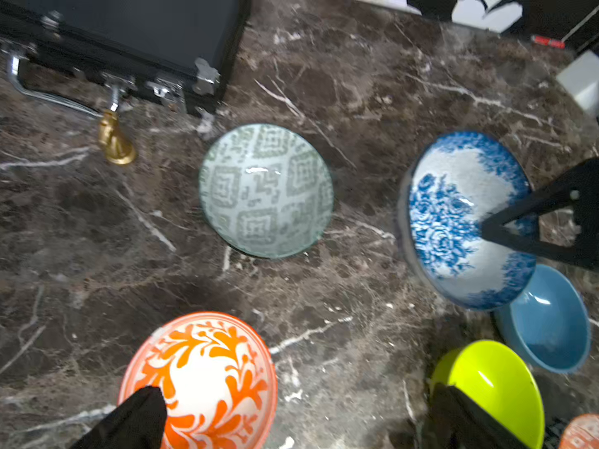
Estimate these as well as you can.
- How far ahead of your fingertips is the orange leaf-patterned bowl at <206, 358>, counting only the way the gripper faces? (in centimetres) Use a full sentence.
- Along where the gripper points, the separation between its tips and the orange leaf-patterned bowl at <206, 358> is 11.9 cm.
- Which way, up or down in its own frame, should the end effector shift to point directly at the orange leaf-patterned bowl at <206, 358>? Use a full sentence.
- In the gripper's frame, pointing straight at the orange leaf-patterned bowl at <206, 358> requires the gripper to move down.
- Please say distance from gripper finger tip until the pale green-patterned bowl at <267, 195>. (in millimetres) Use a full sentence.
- Right now, the pale green-patterned bowl at <267, 195> is 221 mm from the gripper tips.
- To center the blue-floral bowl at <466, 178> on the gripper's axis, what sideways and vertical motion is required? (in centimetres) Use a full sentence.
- In gripper coordinates, pointing the fingers straight at the blue-floral bowl at <466, 178> calls for a shift of 13.3 cm to the right and 3.0 cm up.
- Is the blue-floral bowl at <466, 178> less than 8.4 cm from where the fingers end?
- Nope
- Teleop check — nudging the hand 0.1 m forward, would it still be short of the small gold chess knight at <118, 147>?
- Yep
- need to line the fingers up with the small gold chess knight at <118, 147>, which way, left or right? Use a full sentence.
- With respect to the fingers, the small gold chess knight at <118, 147> is located on the left.
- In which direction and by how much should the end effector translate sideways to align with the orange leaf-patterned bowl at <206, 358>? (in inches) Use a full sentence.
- The TCP must translate sideways to align with the orange leaf-patterned bowl at <206, 358>, by 3.2 in to the left.
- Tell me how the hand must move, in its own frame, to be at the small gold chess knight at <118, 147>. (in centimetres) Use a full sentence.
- The TCP reaches the small gold chess knight at <118, 147> after a tool-frame translation of 17.5 cm to the left, 4.1 cm up and 22.1 cm forward.
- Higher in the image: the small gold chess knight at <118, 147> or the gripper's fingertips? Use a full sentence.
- The small gold chess knight at <118, 147> is higher in the image.
